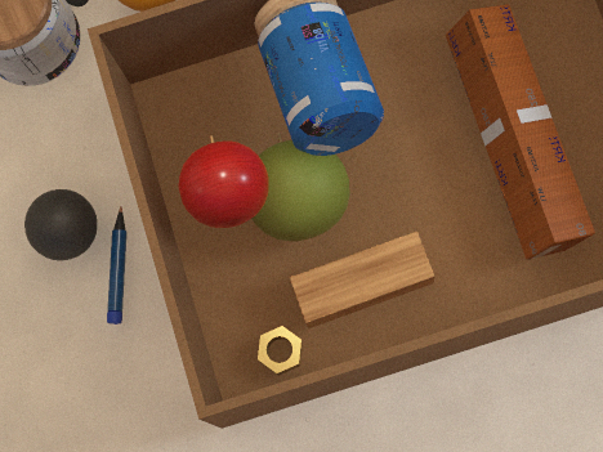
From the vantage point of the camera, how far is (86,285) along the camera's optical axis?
3.345ft

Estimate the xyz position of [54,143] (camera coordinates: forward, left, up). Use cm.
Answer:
(104.7, 20.4, 6.8)

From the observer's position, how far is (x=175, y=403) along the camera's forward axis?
995mm

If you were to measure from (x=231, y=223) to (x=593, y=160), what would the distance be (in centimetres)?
30.2

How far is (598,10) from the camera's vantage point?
3.393 ft

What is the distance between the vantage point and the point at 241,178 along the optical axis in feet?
2.94

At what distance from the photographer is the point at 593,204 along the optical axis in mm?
1001

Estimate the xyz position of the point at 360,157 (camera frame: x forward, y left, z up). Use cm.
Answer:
(102.3, -4.7, 5.5)

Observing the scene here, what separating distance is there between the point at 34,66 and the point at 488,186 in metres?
0.38

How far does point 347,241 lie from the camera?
1.01 metres

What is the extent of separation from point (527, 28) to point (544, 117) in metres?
0.10

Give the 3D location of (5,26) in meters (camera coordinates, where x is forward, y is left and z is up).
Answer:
(0.968, 0.226, 0.153)

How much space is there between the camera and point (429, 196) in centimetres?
101.2

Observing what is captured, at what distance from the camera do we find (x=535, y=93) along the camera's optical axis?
980mm

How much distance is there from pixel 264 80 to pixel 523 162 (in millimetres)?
228

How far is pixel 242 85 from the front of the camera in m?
1.04
